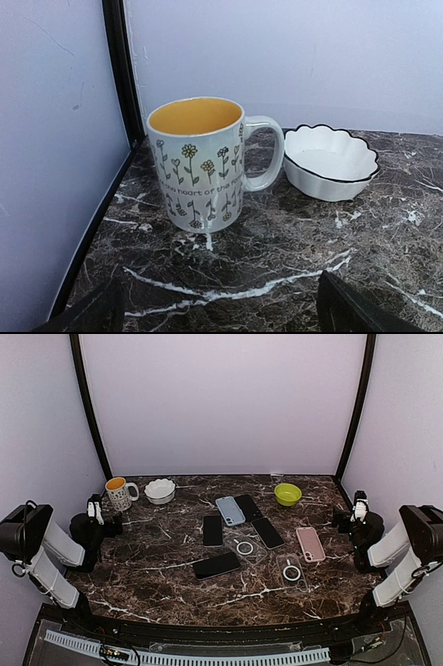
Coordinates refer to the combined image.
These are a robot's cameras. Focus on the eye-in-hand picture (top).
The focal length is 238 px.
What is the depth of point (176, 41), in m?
0.390
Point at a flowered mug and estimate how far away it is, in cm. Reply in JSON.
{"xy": [197, 163], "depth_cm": 18.5}
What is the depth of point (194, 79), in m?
0.430
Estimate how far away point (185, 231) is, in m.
0.249
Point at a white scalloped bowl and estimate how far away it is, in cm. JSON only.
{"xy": [331, 163], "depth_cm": 32.2}
